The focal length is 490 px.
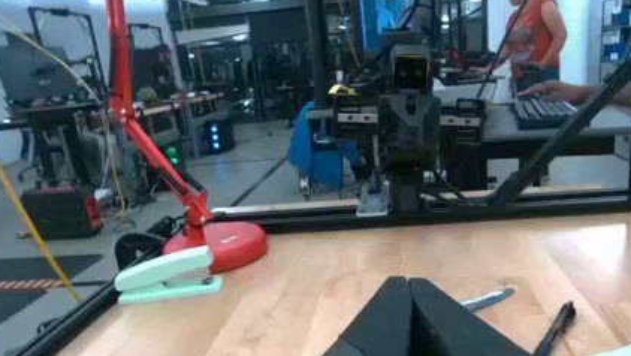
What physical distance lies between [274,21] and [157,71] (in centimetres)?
116.2

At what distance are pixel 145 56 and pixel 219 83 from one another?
2.433ft

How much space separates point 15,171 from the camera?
5.003 meters

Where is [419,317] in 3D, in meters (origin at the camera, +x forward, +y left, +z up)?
(0.084, -0.019, -0.025)

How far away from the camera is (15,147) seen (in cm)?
509.8

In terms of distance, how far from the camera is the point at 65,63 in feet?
13.856

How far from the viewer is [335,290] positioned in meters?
0.563

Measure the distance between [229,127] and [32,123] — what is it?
1.604 meters

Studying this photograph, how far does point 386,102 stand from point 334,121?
0.235 feet

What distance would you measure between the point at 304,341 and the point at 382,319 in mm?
407

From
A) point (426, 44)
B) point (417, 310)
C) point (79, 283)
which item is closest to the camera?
point (417, 310)

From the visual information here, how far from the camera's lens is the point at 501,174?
1110 mm

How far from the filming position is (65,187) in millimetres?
3903

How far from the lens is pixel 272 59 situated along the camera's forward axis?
15.873ft

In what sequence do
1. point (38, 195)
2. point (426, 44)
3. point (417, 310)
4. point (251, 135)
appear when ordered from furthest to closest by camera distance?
1. point (251, 135)
2. point (38, 195)
3. point (426, 44)
4. point (417, 310)

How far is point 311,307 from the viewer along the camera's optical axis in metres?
0.533

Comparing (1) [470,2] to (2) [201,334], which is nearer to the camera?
(2) [201,334]

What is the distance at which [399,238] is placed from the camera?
2.314ft

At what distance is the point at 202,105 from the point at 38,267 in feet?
6.645

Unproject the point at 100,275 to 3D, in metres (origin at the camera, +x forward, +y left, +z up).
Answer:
(3.207, 1.367, -0.634)

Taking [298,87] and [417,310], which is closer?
[417,310]

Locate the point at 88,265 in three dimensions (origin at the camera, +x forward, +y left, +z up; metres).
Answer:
(3.437, 1.542, -0.605)

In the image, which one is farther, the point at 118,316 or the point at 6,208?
the point at 6,208
